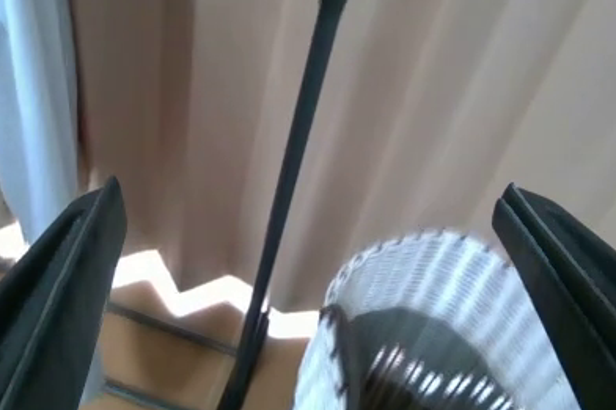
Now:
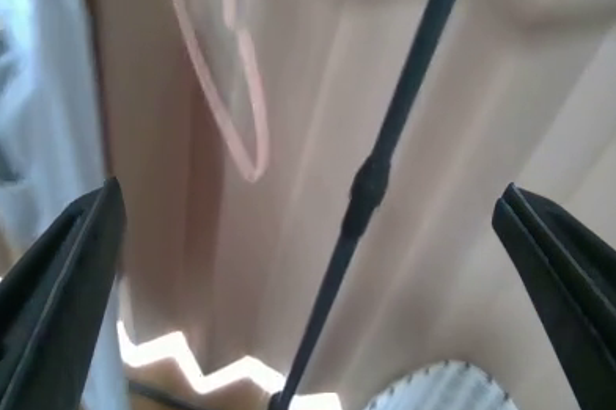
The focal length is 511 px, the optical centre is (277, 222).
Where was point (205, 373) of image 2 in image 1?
[180, 290]
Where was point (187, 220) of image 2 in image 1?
[157, 98]
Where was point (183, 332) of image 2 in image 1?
[158, 250]
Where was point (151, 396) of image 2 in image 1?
[125, 315]
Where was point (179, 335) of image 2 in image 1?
[155, 253]
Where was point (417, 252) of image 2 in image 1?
[405, 118]
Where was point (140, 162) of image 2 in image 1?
[104, 22]
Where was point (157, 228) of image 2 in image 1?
[126, 111]
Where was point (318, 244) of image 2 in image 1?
hidden
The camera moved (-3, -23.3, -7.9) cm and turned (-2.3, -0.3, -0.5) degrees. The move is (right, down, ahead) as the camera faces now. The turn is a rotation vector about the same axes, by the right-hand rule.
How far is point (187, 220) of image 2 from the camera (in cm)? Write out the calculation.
Same point in image 1: (157, 98)
Lens distortion: small
Corrected for the turn = (157, 98) rotated by (2.3, 0.3, 0.5) degrees = (160, 75)
Disparity in y = 75 - 220 = -145 px
Pixels from centre = 75 - 222 = -147 px
Depth = (focal length · move down - pixels from centre · move ahead) / disparity = (511 · (-23.3) - (-147) · (-7.9)) / (-145) = (-11906.3 - 1161.3) / (-145) = -13067.6 / (-145) = 90.1 cm
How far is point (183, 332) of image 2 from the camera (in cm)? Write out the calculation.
Same point in image 1: (158, 250)
Lens distortion: small
Corrected for the turn = (158, 250) rotated by (2.3, 0.3, 0.5) degrees = (161, 228)
Disparity in y = 228 - 332 = -104 px
Pixels from centre = 228 - 222 = 6 px
Depth = (focal length · move down - pixels from centre · move ahead) / disparity = (511 · (-23.3) - 6 · (-7.9)) / (-104) = (-11906.3 - (-47.4)) / (-104) = -11858.9 / (-104) = 114.0 cm
